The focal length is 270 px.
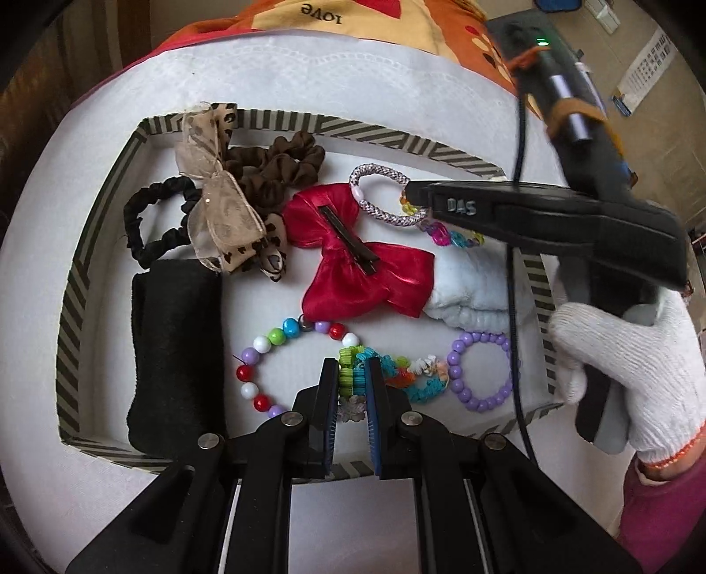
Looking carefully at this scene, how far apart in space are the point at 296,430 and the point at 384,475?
0.030 meters

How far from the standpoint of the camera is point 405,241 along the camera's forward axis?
0.195 meters

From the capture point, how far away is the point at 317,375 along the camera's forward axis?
0.479ft

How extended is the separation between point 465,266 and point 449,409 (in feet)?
0.308

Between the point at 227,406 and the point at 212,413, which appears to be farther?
the point at 227,406

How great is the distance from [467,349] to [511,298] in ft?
0.158

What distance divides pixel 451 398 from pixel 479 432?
0.114 ft

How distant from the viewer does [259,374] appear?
13.7cm

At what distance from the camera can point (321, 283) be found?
146 mm

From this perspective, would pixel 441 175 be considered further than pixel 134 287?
Yes

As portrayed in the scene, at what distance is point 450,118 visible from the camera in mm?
235

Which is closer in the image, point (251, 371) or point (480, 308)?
point (251, 371)

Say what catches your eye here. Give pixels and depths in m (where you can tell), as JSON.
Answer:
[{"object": "black band", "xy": [174, 345]}, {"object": "striped-rim tray", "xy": [282, 125], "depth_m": 0.173}, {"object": "red bow clip", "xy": [353, 261], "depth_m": 0.152}, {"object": "black scrunchie", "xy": [146, 217], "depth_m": 0.142}, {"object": "multicolour bead bracelet", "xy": [264, 345]}, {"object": "purple bead bracelet", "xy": [480, 371]}]

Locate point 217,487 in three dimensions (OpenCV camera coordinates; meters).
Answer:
(-0.037, 0.052, 0.053)

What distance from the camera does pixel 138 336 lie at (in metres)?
0.099

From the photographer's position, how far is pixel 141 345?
9.6 cm

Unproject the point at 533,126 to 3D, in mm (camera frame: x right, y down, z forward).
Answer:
(285, -268, 294)

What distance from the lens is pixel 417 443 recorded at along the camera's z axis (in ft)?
0.234
